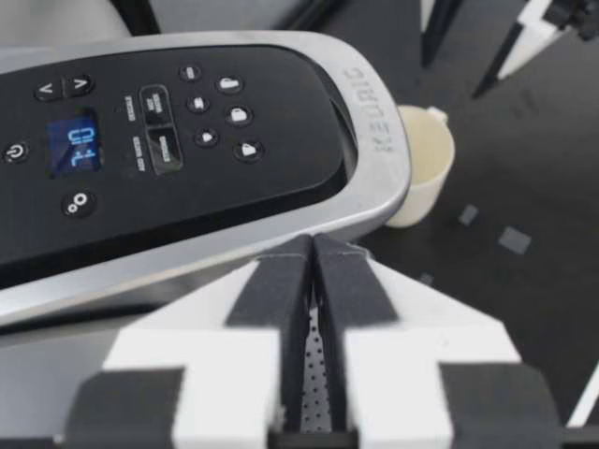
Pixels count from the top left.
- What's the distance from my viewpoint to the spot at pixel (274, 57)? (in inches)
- 9 inches.
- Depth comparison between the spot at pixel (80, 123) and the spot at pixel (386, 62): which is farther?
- The spot at pixel (386, 62).
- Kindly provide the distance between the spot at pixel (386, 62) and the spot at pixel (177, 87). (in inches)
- 16 inches.
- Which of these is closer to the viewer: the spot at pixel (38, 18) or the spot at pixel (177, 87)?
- The spot at pixel (177, 87).
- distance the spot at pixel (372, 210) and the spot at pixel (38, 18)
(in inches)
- 7 inches.
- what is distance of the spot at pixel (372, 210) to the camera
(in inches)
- 8 inches.
